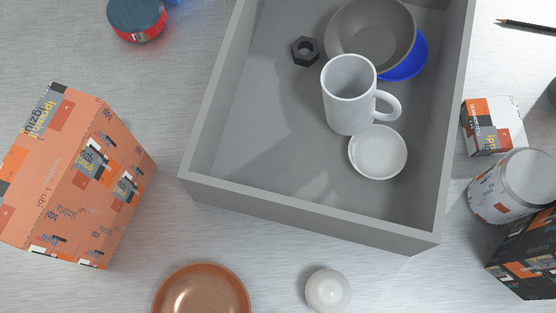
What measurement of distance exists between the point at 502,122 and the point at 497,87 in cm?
7.6

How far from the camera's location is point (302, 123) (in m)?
0.676

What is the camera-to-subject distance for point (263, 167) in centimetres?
65.5

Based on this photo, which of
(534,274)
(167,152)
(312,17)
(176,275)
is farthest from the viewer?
(312,17)

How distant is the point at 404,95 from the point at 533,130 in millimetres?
191

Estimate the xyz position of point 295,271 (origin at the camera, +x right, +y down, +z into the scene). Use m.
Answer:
(0.022, 0.150, 0.613)

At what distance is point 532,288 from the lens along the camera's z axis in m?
0.555

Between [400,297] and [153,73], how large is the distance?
1.551 feet

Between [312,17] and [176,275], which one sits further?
[312,17]

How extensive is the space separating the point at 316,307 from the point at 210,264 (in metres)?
0.142

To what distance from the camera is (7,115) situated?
2.241ft

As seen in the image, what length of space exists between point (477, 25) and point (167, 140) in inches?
20.02

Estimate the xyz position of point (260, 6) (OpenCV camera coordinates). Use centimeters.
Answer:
(-2.6, -23.0, 71.9)

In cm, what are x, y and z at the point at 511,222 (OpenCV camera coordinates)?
(31.7, 9.0, 63.4)

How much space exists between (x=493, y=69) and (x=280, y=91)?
0.325 meters

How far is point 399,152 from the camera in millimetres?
649

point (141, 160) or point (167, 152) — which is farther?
point (167, 152)

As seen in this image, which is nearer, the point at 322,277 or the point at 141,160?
the point at 322,277

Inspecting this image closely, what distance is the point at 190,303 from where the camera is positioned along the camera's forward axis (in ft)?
1.955

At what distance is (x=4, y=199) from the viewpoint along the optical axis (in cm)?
42.6

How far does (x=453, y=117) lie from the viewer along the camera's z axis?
0.553 metres

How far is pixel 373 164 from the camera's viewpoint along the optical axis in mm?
652

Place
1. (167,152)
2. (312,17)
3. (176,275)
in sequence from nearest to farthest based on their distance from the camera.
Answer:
1. (176,275)
2. (167,152)
3. (312,17)
